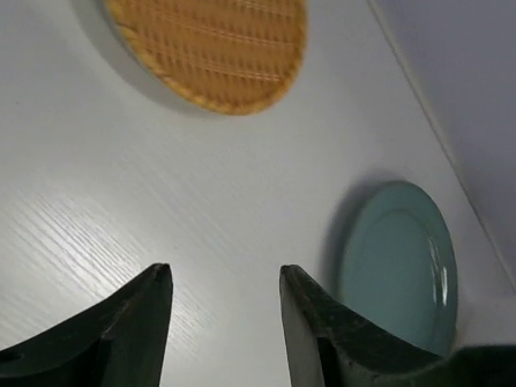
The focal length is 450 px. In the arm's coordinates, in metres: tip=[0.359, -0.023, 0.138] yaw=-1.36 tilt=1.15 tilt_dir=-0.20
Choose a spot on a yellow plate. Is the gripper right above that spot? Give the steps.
Yellow plate: pixel (210, 14)
Going straight down, the gripper lands at: (77, 272)
Error right in the picture ~ 0.083 m
Error up in the picture ~ 0.174 m
Picture right, in the arm's axes = (cos(yaw), sin(yaw)) = (cos(-1.36), sin(-1.36)) = (0.209, -0.978)
Picture up, in the arm's axes = (-sin(yaw), cos(yaw)) = (0.978, 0.209)
Move = error right * picture right + error up * picture up = 0.083 * (0.209, -0.978) + 0.174 * (0.978, 0.209) = (0.188, -0.045) m
New position = tip + move = (0.359, -0.023) + (0.188, -0.045) = (0.547, -0.068) m
Length of the move = sqrt(0.188**2 + (-0.045)**2) = 0.193 m
Lined up (within 0.02 m)? 0.193 >= 0.02, so no
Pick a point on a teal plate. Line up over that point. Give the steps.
Teal plate: pixel (397, 281)
Going straight down, the gripper lands at: (77, 272)
Error right in the picture ~ 0.322 m
Error up in the picture ~ -0.013 m
Picture right, in the arm's axes = (cos(yaw), sin(yaw)) = (cos(-1.36), sin(-1.36)) = (0.209, -0.978)
Picture up, in the arm's axes = (-sin(yaw), cos(yaw)) = (0.978, 0.209)
Move = error right * picture right + error up * picture up = 0.322 * (0.209, -0.978) + (-0.013) * (0.978, 0.209) = (0.055, -0.318) m
New position = tip + move = (0.359, -0.023) + (0.055, -0.318) = (0.414, -0.341) m
Length of the move = sqrt(0.055**2 + (-0.318)**2) = 0.323 m
Lined up already (within 0.02 m)? 0.323 >= 0.02, so no
